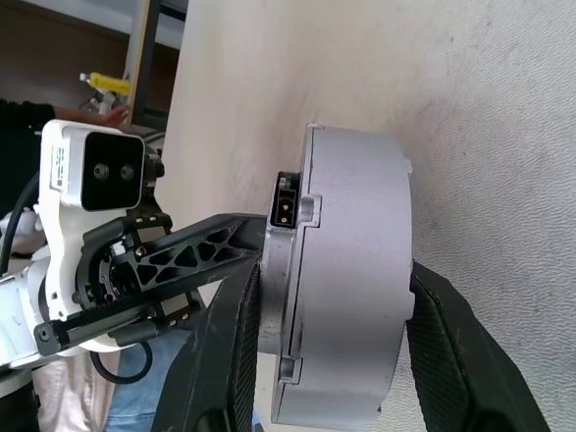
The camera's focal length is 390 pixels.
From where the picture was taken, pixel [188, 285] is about 0.158 m away.
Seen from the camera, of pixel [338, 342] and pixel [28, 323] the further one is pixel [28, 323].
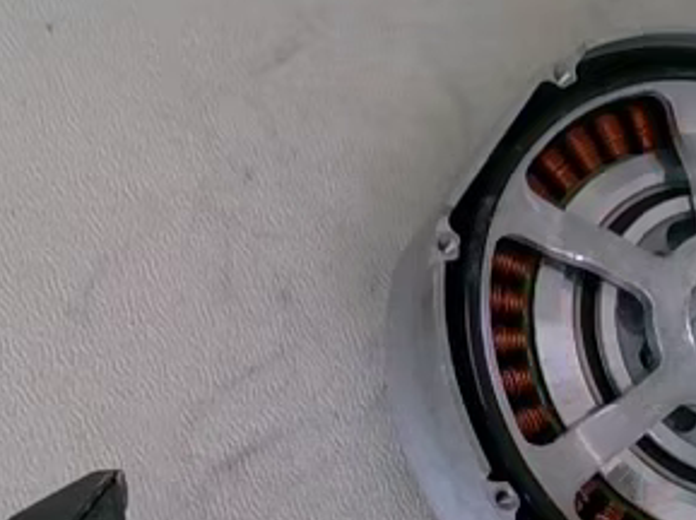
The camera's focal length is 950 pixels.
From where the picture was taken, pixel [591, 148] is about 0.153 m away.
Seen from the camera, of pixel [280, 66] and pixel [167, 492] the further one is pixel [280, 66].
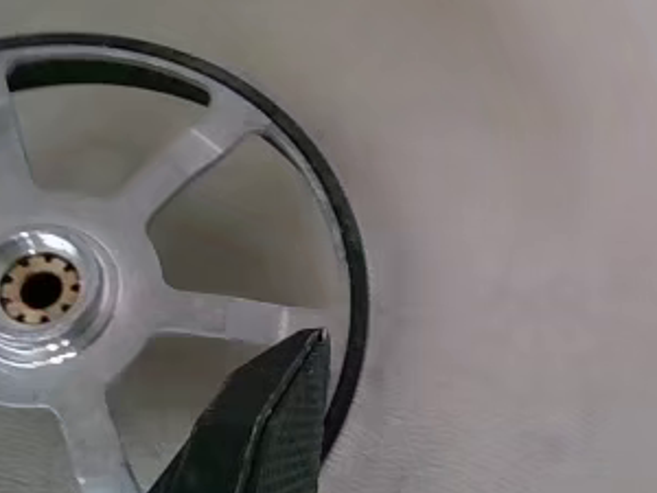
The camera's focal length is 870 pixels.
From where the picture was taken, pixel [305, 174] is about 0.149 m away.
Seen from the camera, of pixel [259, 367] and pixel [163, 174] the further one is pixel [163, 174].
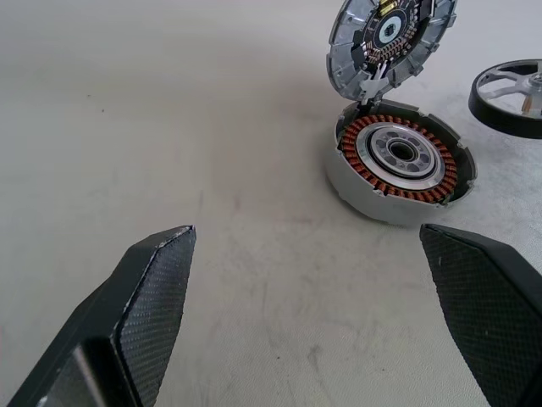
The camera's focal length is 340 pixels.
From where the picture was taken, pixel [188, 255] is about 0.096 m away.
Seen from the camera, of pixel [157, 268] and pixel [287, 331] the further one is pixel [287, 331].
